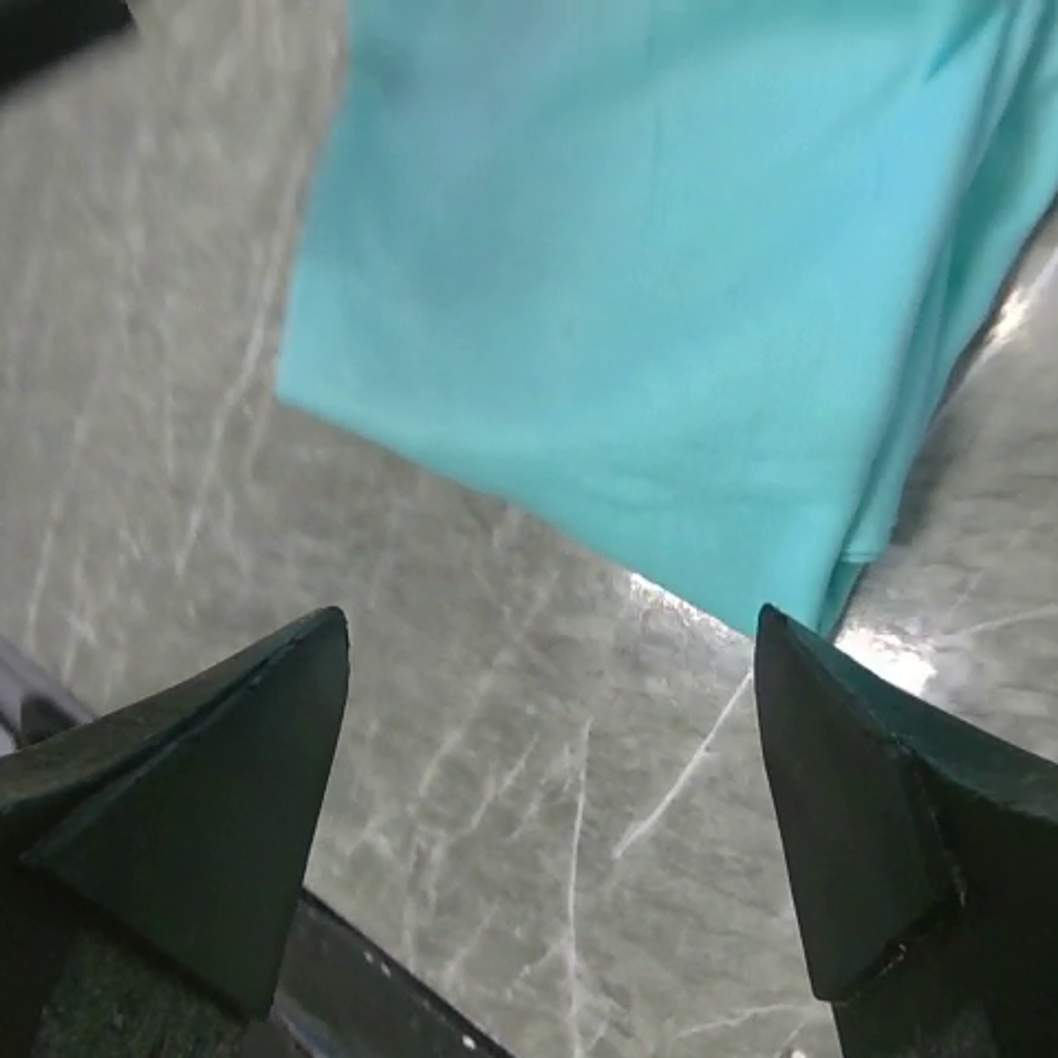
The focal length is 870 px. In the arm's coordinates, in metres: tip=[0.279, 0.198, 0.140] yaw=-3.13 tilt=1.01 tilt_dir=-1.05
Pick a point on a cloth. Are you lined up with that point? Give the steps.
Cloth: at (655, 265)
Where the gripper would land, going straight down: (799, 582)
Gap right in the picture ≈ -0.044 m
Gap up in the picture ≈ 0.091 m
Picture right, in the arm's axes = (cos(yaw), sin(yaw)) = (cos(-3.13), sin(-3.13)) = (-1.000, -0.012)
Picture up, in the arm's axes = (-sin(yaw), cos(yaw)) = (0.012, -1.000)
Move = gap right × picture right + gap up × picture up = -0.044 × (-1.000, -0.012) + 0.091 × (0.012, -1.000) = (0.045, -0.090) m
Goal = tip + move = (0.279, 0.198) + (0.045, -0.090) = (0.324, 0.108) m
Length of the move = √(0.045² + (-0.090)²) = 0.101 m
Lined up (within 0.02 m)? 0.101 ≥ 0.02, so no
